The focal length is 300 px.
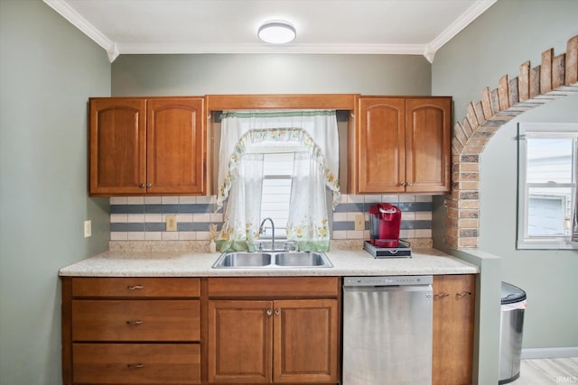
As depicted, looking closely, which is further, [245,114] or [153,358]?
[245,114]

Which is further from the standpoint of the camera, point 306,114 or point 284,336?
point 306,114

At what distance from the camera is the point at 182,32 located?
2318 mm

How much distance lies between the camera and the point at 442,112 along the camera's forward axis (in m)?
2.34

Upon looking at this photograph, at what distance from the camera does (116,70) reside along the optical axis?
2.56 meters

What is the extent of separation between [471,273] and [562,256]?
129 cm

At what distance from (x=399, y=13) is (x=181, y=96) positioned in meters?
1.71

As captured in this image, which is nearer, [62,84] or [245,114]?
[62,84]

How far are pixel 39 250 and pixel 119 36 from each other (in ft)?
5.67

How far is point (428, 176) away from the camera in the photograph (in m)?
2.34

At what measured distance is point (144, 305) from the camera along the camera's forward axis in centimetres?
201

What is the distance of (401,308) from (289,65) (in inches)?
83.0

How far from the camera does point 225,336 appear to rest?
2020 millimetres

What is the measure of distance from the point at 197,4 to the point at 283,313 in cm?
214

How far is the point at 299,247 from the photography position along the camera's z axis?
2.56m

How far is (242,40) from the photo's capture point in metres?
2.44

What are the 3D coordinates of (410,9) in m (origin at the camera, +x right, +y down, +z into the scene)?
(0.83, -1.25, 2.04)

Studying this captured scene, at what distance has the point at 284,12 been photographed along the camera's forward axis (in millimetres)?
2055

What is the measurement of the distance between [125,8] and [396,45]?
2.10 m

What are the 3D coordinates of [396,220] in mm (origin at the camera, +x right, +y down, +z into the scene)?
(876, 227, 2414)

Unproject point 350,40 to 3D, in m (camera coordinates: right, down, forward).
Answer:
(0.51, -1.26, 2.45)
